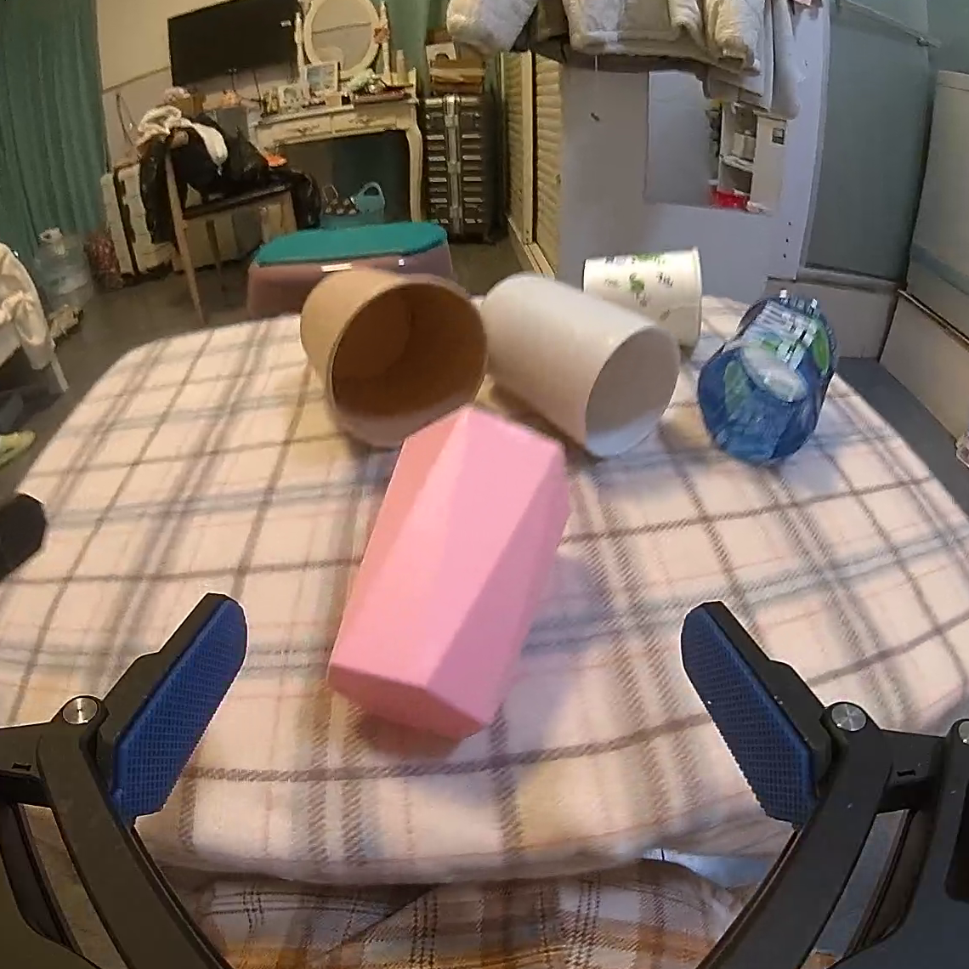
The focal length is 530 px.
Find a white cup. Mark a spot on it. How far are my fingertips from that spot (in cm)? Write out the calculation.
Where the fingertips would meet: pixel (470, 593), depth ~ 12.9 cm
White cup: pixel (582, 359), depth ~ 22.8 cm
Forward = object depth - fingertip depth = 22.8 - 12.9 = 9.9 cm
Right of the fingertips ~ 5.1 cm
Down from the fingertips ~ -7.6 cm
Straight-line distance = sqrt(forward**2 + right**2 + down**2) = sqrt(9.9**2 + 5.1**2 + (-7.6)**2) = 13.5 cm
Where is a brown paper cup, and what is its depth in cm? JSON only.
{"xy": [398, 348], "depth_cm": 32.8}
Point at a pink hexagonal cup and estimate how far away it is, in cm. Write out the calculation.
Location: (473, 513)
Edge pixels: (369, 541), (538, 602)
Size in pixels = sqrt((538 - 369)**2 + (602 - 541)**2) = 180 px
Real size ~ 5.5 cm
Distance = focal length * real size / size in pixels = 530 * 5.5 / 180 = 16.2 cm
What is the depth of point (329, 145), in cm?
215.5
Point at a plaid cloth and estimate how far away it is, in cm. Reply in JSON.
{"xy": [204, 467], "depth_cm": 26.7}
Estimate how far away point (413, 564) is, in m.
0.14
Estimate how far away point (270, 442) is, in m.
0.28
